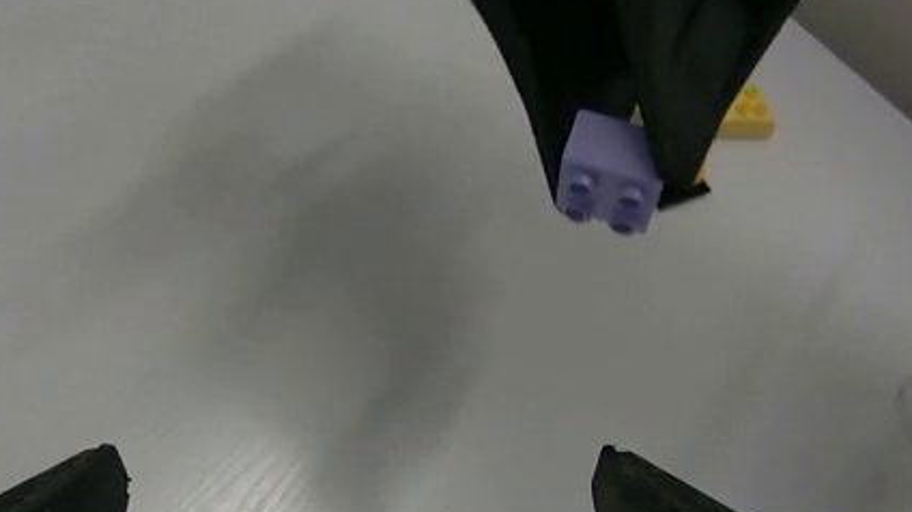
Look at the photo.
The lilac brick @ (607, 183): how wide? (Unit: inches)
1.2 inches
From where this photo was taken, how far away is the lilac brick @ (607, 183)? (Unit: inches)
10.6 inches
